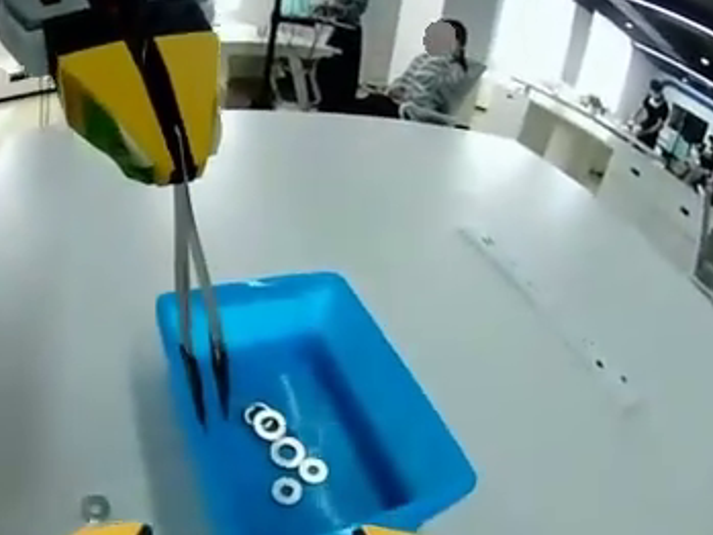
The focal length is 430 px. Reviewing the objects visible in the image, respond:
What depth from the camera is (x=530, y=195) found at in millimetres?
747

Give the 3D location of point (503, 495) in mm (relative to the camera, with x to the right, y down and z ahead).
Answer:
(102, 138, 238)

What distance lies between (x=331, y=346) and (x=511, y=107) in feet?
10.56

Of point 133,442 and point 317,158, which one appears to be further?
point 317,158

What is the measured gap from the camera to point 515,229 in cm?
58.4

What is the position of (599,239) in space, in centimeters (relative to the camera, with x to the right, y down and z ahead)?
(43.4, -6.4, 67.9)

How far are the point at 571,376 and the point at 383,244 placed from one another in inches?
8.98

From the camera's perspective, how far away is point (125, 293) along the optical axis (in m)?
0.30

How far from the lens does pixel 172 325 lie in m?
0.22

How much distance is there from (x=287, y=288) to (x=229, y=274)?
9.3 cm

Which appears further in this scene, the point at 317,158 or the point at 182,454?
the point at 317,158

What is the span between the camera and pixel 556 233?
2.055 feet

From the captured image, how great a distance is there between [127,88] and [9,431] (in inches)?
8.49

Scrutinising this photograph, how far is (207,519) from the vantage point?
0.18 metres

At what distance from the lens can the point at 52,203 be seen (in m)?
0.39

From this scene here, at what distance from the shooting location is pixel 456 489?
0.582 feet

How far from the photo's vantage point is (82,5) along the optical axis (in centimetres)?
9.9

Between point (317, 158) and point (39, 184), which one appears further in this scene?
point (317, 158)

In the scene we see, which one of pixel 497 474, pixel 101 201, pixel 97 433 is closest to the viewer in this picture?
pixel 97 433

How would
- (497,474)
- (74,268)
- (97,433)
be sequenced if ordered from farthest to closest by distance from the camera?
1. (74,268)
2. (497,474)
3. (97,433)

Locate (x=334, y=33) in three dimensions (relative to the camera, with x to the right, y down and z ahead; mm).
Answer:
(-53, -1285, 2127)

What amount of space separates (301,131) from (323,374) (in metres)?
0.54

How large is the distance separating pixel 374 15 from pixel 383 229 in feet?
13.90
